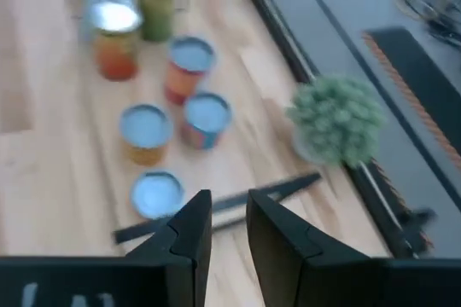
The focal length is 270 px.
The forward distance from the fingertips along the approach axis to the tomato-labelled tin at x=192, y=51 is 30.9 cm.
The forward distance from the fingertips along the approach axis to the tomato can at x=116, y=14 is 30.2 cm.
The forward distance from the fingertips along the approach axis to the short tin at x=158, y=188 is 21.5 cm.
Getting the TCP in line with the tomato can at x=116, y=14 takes 13.0 cm left and 10.4 cm up.
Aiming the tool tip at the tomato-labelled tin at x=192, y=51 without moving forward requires 3.1 cm left and 5.7 cm up.
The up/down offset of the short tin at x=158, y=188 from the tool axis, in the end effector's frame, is 10.8 cm down.
